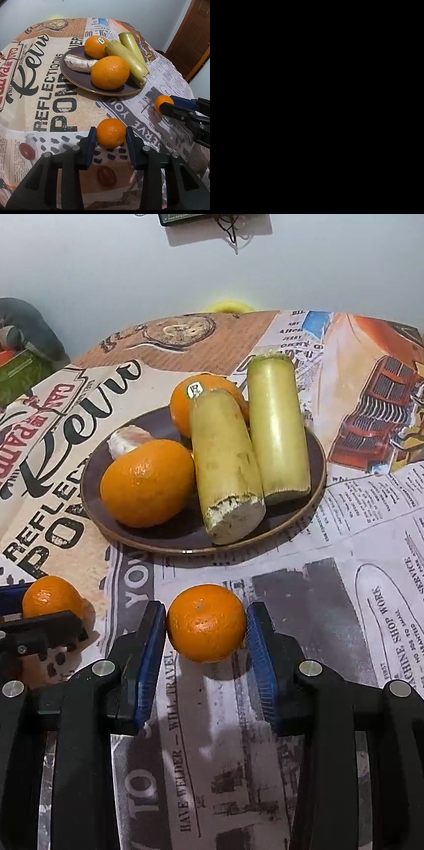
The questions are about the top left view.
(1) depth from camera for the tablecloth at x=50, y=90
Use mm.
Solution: I'd estimate 160 millimeters.
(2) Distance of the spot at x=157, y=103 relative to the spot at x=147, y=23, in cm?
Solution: ~172 centimeters
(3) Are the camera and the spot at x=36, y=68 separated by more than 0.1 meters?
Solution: Yes
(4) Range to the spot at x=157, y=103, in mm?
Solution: It's 136 millimeters away.
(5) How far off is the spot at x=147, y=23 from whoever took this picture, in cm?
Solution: Somewhere near 110 centimeters.
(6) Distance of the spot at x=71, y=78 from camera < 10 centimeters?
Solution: No
